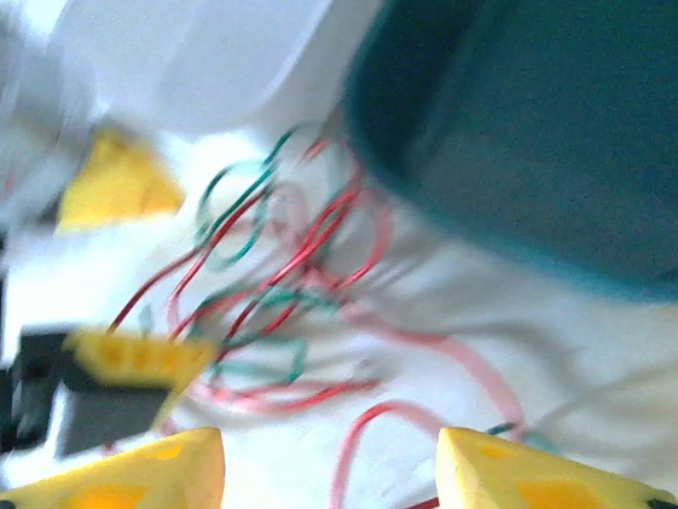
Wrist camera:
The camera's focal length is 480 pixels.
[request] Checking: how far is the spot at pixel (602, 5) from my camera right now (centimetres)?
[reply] ~23.3 centimetres.
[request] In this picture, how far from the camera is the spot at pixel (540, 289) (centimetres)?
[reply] ~20.6 centimetres.
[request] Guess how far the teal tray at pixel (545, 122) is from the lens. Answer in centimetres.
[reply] ~22.5 centimetres.
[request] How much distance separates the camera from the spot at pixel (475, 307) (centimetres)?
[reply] ~21.2 centimetres.
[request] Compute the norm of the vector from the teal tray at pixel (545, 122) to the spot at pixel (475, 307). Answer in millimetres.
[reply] ~93 millimetres.
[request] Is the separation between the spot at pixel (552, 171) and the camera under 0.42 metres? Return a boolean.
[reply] True
